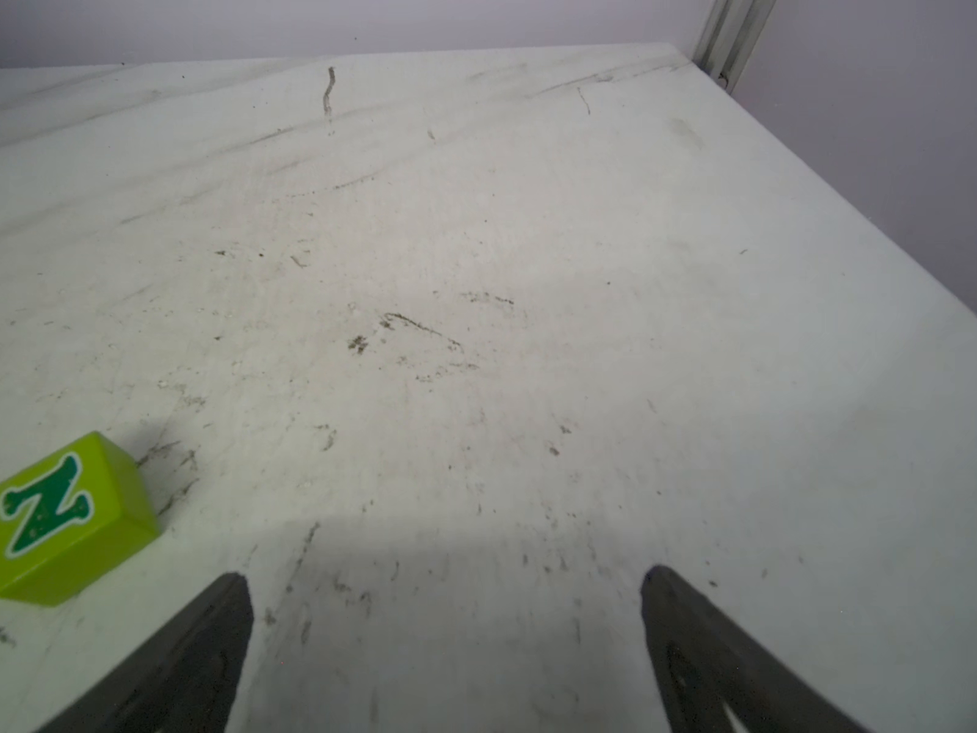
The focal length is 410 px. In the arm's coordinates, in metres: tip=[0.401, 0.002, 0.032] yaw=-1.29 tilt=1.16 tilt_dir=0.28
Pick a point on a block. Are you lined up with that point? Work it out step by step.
Block: at (70, 517)
Spot straight below the gripper: (442, 610)
Error right in the image ≈ -0.094 m
Error up in the image ≈ 0.015 m
Image right, in the arm's axes = (cos(yaw), sin(yaw)) = (cos(-1.29), sin(-1.29)) = (0.277, -0.961)
Image up, in the arm's axes = (-sin(yaw), cos(yaw)) = (0.961, 0.277)
Move = error right · image right + error up · image up = -0.094 · (0.277, -0.961) + 0.015 · (0.961, 0.277) = (-0.012, 0.094) m
New position = tip + move = (0.401, 0.002) + (-0.012, 0.094) = (0.389, 0.096) m
Distance to move = √((-0.012)² + 0.094²) = 0.095 m
Lined up (within 0.02 m)? 0.095 ≥ 0.02, so no
